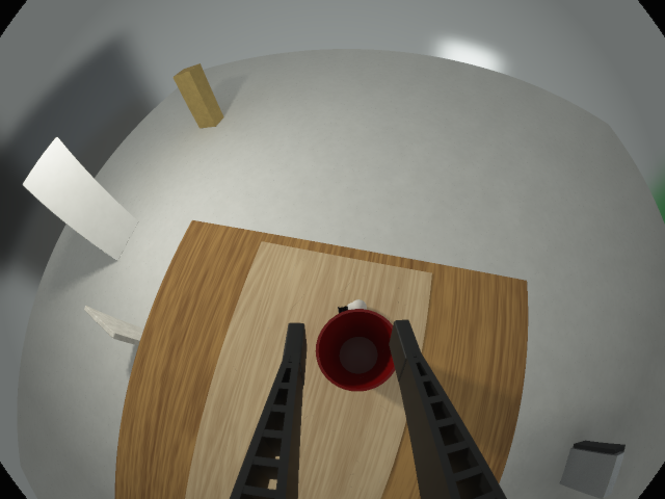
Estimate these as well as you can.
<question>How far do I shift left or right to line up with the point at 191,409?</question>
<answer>0.24 m to the left.</answer>
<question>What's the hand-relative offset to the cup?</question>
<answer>0.03 m to the right; 0.17 m down; 0.13 m forward.</answer>
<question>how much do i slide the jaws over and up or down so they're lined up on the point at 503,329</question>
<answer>0.26 m to the right; 0.15 m down.</answer>
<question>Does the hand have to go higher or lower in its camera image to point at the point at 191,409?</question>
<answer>Down.</answer>
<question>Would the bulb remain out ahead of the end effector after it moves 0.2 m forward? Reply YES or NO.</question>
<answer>NO.</answer>
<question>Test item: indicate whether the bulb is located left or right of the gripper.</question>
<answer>Right.</answer>
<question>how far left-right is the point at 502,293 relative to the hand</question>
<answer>0.27 m to the right.</answer>
